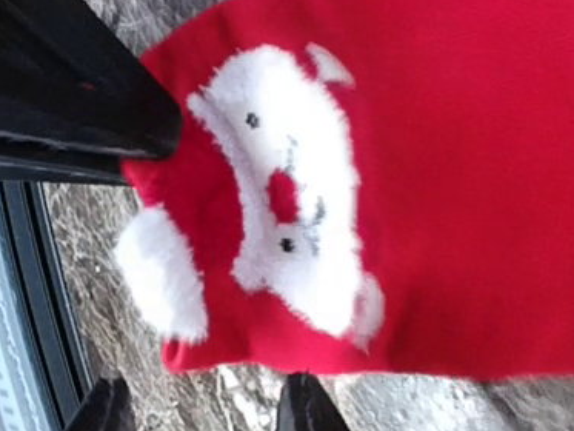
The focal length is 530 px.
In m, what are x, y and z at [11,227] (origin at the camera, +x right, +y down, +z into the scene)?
(-0.129, 0.006, 0.224)

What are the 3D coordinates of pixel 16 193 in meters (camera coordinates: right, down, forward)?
(-0.120, -0.010, 0.212)

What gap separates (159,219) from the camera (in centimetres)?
10.6

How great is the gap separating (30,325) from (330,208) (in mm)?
181

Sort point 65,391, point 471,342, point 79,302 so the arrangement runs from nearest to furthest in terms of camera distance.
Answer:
point 471,342
point 79,302
point 65,391

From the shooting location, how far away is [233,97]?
118mm

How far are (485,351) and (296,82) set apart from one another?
2.60 inches

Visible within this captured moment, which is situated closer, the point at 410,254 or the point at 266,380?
the point at 410,254

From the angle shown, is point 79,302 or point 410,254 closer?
point 410,254

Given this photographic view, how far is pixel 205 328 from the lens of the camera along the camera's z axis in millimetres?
113

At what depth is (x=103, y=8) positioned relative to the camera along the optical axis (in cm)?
15.6

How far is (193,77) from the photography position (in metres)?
0.120

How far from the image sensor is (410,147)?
0.313 feet

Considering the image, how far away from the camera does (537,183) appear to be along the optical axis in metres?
0.082

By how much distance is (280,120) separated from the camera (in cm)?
11.4

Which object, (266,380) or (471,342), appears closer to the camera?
(471,342)

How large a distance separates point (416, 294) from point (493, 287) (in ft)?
0.052

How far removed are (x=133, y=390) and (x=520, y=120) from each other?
0.153m

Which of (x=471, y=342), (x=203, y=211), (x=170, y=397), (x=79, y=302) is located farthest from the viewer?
(x=79, y=302)

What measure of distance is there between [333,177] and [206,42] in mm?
43

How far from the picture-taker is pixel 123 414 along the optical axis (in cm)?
6.9

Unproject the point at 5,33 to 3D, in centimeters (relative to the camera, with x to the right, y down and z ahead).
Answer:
(-5.8, -3.9, 9.4)

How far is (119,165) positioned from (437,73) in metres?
0.068
